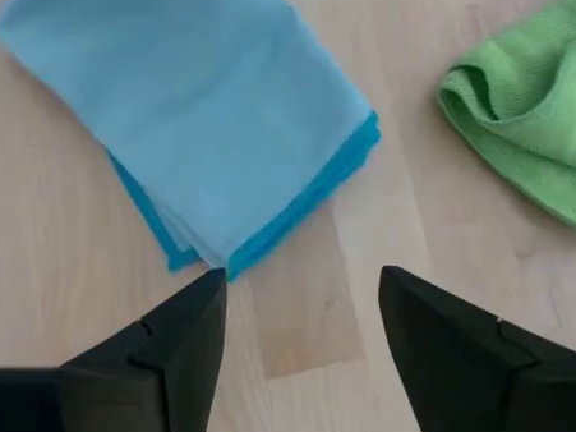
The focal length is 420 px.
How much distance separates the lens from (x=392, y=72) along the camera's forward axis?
233 millimetres

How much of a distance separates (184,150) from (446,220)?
0.455 feet

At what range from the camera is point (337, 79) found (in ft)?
0.617

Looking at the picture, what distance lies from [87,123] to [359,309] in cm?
15.7

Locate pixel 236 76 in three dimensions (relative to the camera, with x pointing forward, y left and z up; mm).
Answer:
(192, 24, 66)

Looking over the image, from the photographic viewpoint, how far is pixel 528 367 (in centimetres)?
6.1

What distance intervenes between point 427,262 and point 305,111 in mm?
98

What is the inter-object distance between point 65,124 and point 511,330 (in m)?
0.199

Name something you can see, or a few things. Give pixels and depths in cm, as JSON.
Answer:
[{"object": "blue towel", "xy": [197, 122], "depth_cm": 19.5}]

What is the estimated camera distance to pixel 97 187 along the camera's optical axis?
0.625ft

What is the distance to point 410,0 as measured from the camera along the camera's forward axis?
24.5cm

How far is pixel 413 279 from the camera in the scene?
0.098m

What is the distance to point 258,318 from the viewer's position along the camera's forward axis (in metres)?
0.194

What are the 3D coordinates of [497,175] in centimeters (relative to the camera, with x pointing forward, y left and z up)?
(23.3, -11.4, 2.2)

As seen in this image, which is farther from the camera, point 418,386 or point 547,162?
point 547,162

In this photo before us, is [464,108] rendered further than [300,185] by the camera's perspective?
Yes

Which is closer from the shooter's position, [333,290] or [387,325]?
[387,325]

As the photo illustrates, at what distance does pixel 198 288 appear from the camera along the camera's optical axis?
9.0 centimetres
